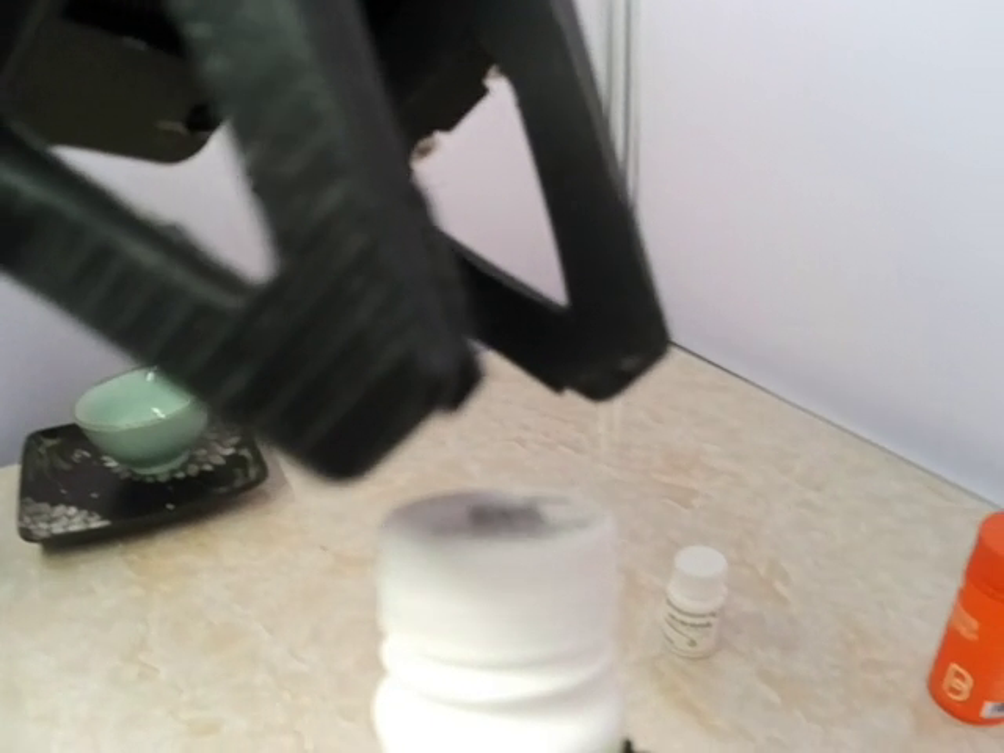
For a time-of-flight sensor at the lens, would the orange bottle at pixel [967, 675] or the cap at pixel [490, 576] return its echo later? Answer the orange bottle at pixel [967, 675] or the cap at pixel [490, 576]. the orange bottle
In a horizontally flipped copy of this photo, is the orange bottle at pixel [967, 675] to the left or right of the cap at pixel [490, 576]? left
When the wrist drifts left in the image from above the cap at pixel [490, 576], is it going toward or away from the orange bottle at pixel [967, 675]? away from
